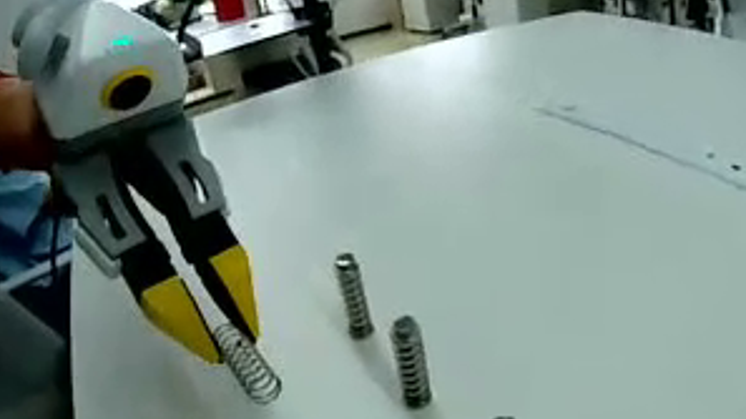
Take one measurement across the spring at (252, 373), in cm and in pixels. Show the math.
Real size: about 4.6 cm
Edge pixels: (215, 326), (273, 399)
Size in pixels = sqrt((273 - 215)^2 + (399 - 326)^2) = 93 px
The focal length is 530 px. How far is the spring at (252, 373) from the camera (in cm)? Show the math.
Depth = focal length * real size / size in pixels = 530 * 4.6 / 93 = 26.2 cm
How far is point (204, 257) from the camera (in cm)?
26.2
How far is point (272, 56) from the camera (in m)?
2.64
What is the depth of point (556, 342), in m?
0.30
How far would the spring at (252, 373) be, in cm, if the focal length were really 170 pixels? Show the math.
Depth = focal length * real size / size in pixels = 170 * 4.6 / 93 = 8.4 cm
